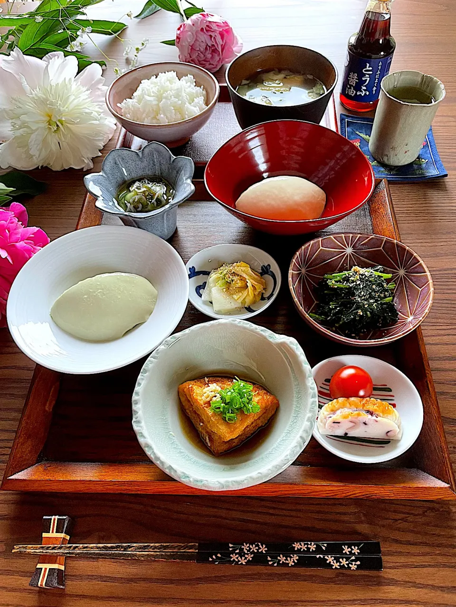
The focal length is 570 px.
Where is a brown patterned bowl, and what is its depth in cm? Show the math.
Location: (362, 257)
Edges: (290, 264), (433, 297)
Size in the image = √((433 − 290)² + (297 − 264)²) = 147 px
Physical size ≈ 11.7 cm
Depth = focal length × physical size / size in the image = 570 × 11.7 / 147 = 45.4 cm
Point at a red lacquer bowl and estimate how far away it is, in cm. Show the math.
Location: (292, 160)
Edges: (208, 165), (373, 176)
Size in the image = √((373 − 208)² + (176 − 165)²) = 165 px
Physical size ≈ 14.6 cm
Depth = focal length × physical size / size in the image = 570 × 14.6 / 165 = 50.4 cm
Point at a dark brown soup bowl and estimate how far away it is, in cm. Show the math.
Location: (280, 62)
Edges: (228, 89), (337, 76)
Size in the image = √((337 − 228)² + (89 − 76)²) = 110 px
Physical size ≈ 10.6 cm
Depth = focal length × physical size / size in the image = 570 × 10.6 / 110 = 54.9 cm
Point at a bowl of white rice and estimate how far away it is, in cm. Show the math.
Location: (164, 101)
Edges: (107, 105), (217, 96)
Size in the image = √((217 − 107)² + (105 − 96)²) = 110 px
Physical size ≈ 10.3 cm
Depth = focal length × physical size / size in the image = 570 × 10.3 / 110 = 53.4 cm
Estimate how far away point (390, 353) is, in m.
0.437
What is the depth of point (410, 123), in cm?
53.1
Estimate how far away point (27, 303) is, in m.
0.422
